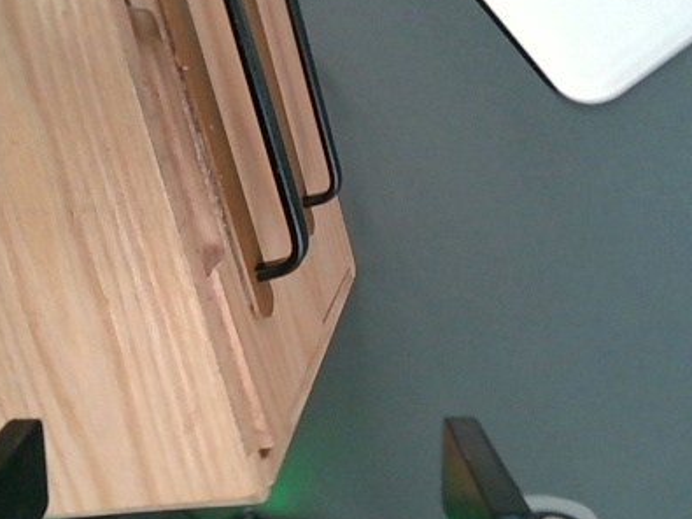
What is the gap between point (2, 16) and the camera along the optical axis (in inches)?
10.53

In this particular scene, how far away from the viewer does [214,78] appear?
1.159 ft

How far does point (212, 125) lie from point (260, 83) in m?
0.03

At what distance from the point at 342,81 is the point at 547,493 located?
0.43 m

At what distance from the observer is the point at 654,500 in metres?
0.66

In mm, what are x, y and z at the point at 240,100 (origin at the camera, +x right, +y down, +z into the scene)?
(-64, -96, 400)

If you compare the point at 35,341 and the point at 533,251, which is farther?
the point at 533,251

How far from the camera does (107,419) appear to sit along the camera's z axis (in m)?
0.32

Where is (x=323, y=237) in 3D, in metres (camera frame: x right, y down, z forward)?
(-0.019, -0.018, 0.541)

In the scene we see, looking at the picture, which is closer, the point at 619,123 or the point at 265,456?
the point at 265,456

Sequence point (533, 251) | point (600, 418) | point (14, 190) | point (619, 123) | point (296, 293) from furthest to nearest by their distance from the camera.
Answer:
point (600, 418) > point (533, 251) > point (619, 123) > point (296, 293) > point (14, 190)

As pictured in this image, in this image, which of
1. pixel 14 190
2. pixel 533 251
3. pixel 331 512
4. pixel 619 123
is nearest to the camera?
pixel 14 190

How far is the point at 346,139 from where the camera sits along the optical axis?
0.60m

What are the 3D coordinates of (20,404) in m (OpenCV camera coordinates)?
(-0.163, 0.072, 0.329)

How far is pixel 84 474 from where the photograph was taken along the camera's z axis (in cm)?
33.6

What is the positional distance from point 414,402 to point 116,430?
39.3 cm

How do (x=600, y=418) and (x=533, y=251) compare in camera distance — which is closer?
(x=533, y=251)

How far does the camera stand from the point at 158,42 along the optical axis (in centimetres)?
29.5

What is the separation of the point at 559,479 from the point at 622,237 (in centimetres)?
24.1

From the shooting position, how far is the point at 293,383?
0.39 m

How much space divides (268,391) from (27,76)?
0.19m

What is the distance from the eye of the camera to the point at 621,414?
643 mm

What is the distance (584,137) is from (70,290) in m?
0.43
